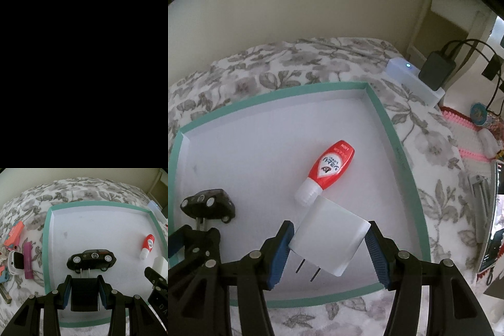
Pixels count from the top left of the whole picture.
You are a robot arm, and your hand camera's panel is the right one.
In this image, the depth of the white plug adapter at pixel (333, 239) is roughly 9.5 cm.
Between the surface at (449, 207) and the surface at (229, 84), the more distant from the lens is the surface at (229, 84).
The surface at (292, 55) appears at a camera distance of 26.5 cm.
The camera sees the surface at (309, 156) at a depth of 17.7 cm.
